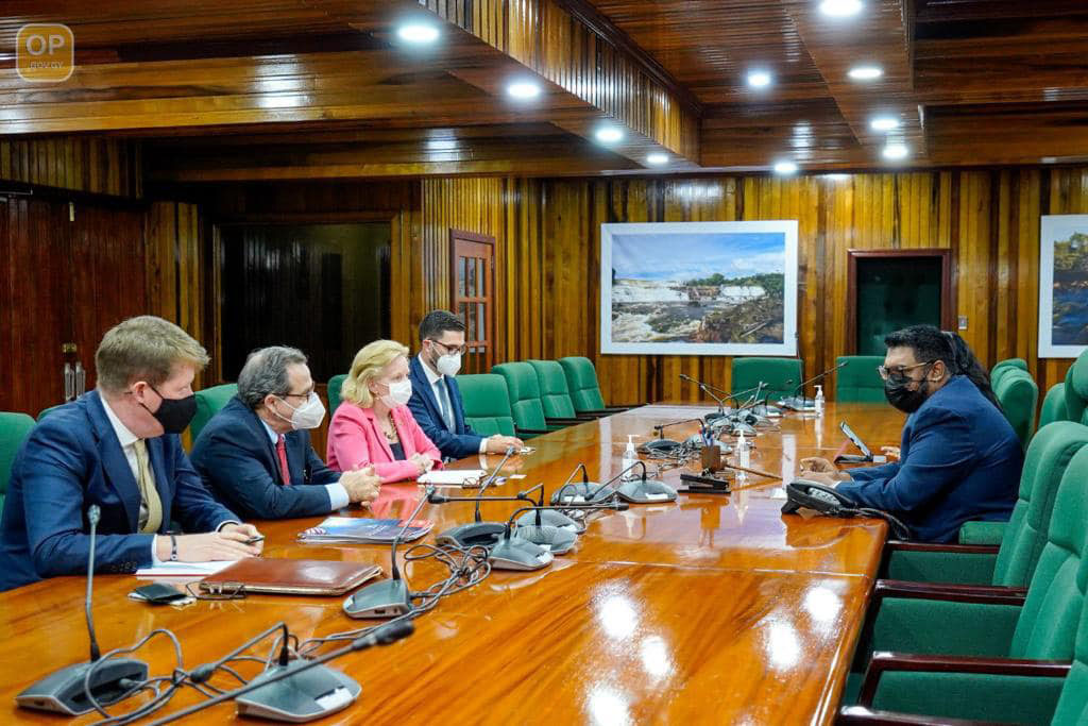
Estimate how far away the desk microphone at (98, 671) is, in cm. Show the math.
Edges: (97, 507), (20, 708)
Actual span across the line of sight ≈ 31.7 cm
Span in pixels = sqrt((97 - 20)^2 + (708 - 507)^2) = 215 px
Focal length ≈ 1130 px
Distance = focal length * actual span / span in pixels = 1130 * 31.7 / 215 = 166.6 cm
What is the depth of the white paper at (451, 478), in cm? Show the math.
Edges: (417, 478), (484, 478)
Actual span across the line of sight ≈ 23.8 cm
Span in pixels = 484 - 417 = 67 px
Distance = focal length * actual span / span in pixels = 1130 * 23.8 / 67 = 401.4 cm
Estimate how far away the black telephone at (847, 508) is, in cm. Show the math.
Edges: (784, 503), (908, 532)
Actual span across the line of sight ≈ 38.2 cm
Span in pixels = sqrt((908 - 784)^2 + (532 - 503)^2) = 127 px
Distance = focal length * actual span / span in pixels = 1130 * 38.2 / 127 = 339.9 cm
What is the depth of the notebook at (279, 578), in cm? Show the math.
Edges: (213, 574), (375, 578)
Actual span across the line of sight ≈ 34.1 cm
Span in pixels = sqrt((375 - 213)^2 + (578 - 574)^2) = 162 px
Distance = focal length * actual span / span in pixels = 1130 * 34.1 / 162 = 237.9 cm
